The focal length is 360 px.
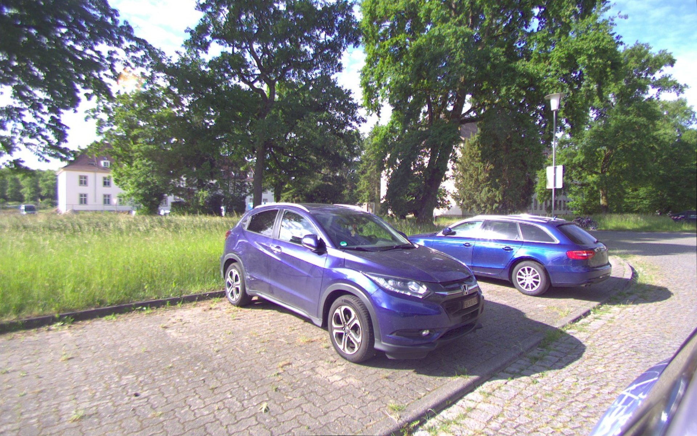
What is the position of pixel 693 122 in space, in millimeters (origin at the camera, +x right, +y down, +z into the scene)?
(58803, -14761, 60687)

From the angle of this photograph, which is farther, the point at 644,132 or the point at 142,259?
the point at 644,132

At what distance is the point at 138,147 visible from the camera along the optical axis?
41562mm

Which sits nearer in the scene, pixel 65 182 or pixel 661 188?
pixel 661 188

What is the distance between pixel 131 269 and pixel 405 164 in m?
19.4

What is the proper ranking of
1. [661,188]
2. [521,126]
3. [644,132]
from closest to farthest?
[521,126]
[644,132]
[661,188]

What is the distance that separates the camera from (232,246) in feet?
18.3

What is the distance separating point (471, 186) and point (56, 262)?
4348cm

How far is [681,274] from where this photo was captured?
29.2 ft

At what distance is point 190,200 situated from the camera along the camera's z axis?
138ft

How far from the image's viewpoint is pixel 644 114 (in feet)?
145

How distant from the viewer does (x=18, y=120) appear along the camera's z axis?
21.4 m

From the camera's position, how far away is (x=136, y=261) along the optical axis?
6308mm

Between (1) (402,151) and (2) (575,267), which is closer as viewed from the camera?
(2) (575,267)

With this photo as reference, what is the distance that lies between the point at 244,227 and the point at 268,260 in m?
1.08

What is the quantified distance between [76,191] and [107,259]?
88166 mm

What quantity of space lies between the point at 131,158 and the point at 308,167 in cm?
2913

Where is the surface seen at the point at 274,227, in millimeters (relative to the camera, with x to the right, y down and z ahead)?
(-974, 183, 5079)

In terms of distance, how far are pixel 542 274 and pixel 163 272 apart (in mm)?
6869

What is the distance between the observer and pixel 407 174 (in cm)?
2351

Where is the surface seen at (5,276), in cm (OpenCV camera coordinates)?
(-470, 84, 500)

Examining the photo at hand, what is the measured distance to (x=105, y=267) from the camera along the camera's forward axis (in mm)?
6077

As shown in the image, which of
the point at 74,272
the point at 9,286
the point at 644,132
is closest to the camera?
the point at 9,286
